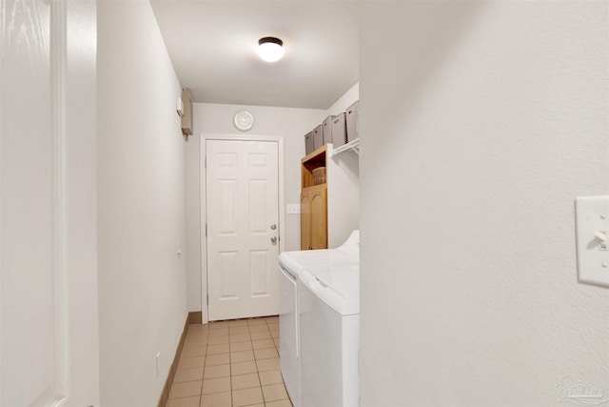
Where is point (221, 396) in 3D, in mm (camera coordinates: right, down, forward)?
(-557, 1285, 2062)

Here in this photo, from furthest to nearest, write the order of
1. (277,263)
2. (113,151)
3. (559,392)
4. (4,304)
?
(277,263)
(113,151)
(559,392)
(4,304)

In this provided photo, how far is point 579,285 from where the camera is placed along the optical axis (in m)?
0.45

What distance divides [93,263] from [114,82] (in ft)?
2.77

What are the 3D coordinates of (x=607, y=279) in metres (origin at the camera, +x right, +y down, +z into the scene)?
(0.41, 0.10, 0.41)

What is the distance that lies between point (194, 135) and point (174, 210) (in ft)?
3.78

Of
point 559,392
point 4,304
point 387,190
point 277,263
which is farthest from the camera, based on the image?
point 277,263

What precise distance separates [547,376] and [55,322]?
2.62 ft

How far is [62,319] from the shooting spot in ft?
1.72

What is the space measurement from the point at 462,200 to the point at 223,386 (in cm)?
219

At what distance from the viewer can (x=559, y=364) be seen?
0.47 metres

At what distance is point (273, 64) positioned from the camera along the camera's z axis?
8.31ft

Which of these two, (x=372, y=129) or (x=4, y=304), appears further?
(x=372, y=129)

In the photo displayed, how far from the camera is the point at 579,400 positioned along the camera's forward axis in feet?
1.46

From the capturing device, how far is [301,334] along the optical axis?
171 centimetres

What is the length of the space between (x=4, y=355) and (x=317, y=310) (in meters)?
1.18

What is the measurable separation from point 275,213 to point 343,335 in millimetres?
2492

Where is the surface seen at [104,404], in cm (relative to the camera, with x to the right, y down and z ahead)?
(-67, 67, 104)

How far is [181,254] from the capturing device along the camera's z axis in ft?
9.52

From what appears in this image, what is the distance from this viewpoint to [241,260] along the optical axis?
350 cm

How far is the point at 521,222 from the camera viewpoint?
20.8 inches

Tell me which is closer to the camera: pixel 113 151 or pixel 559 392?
pixel 559 392

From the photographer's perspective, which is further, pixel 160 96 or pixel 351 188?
pixel 351 188
